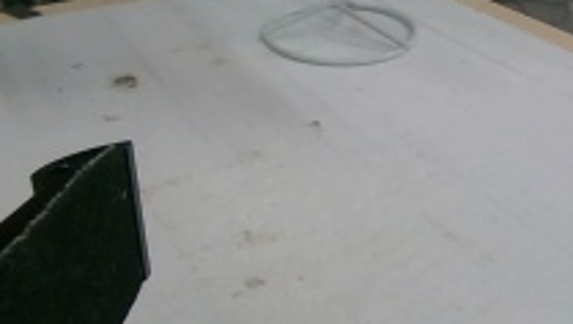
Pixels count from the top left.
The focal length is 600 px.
[request] Order the spot at (418, 144) and the spot at (209, 86) by distance to the camera: which is closest?
[reply] Going with the spot at (418, 144).
[request] Distance of the spot at (289, 163) from the lens?
[reply] Its depth is about 0.362m.
[request] whats closer to the camera the spot at (311, 64) or the spot at (187, 196)
[reply] The spot at (187, 196) sits closer.
[request] Estimate the distance from the camera to the spot at (440, 108).
[reply] Around 0.408m.
[request] Is the gap between the camera and the spot at (42, 23) smaller than 1m?
[reply] Yes.
[request] how far apart the spot at (42, 23) and the spot at (289, 163)
[reply] About 0.332m apart.
[request] how far between the spot at (440, 108) and the spot at (311, 64)
[reply] Around 0.118m.
[request] How far are the spot at (187, 196) and the spot at (209, 86) from each other?
[reply] approx 0.133m
